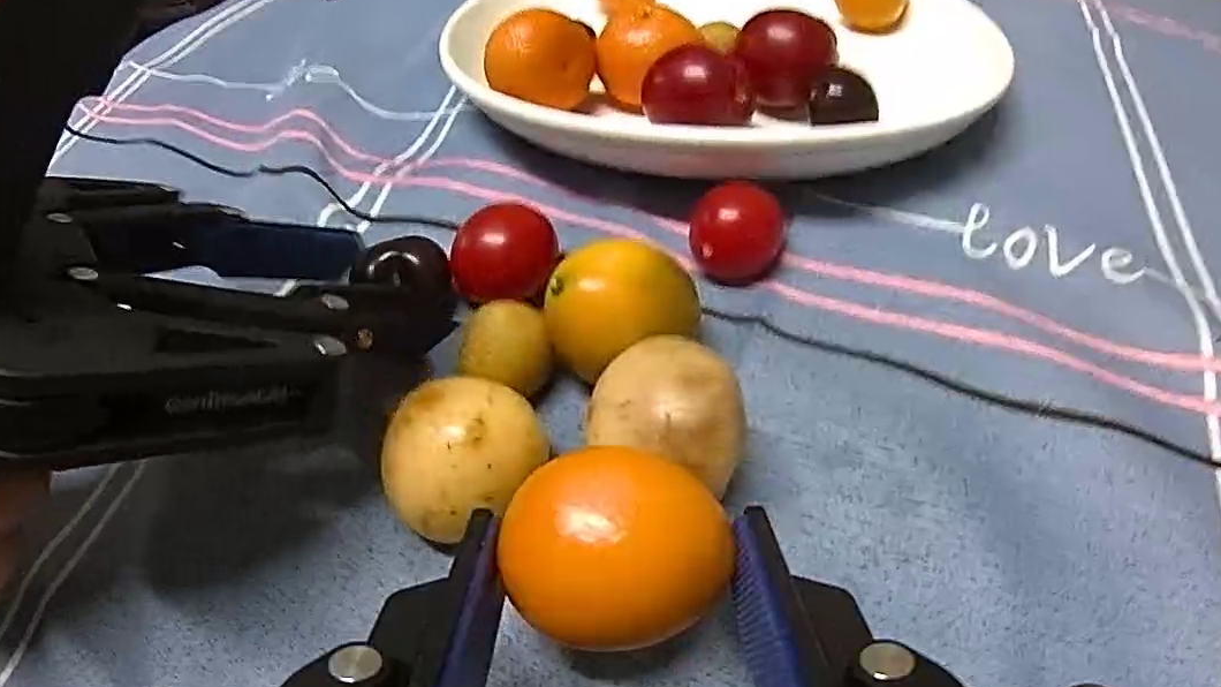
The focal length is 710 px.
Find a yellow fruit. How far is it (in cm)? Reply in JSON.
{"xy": [622, 307], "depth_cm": 16.6}
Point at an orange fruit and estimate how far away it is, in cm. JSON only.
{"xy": [616, 549], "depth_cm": 10.1}
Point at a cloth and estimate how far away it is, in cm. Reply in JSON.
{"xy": [1048, 255], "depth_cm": 20.4}
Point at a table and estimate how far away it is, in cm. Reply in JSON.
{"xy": [1037, 635], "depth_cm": 12.6}
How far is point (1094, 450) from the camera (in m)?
0.153
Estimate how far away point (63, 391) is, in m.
0.088
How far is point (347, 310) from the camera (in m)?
0.159
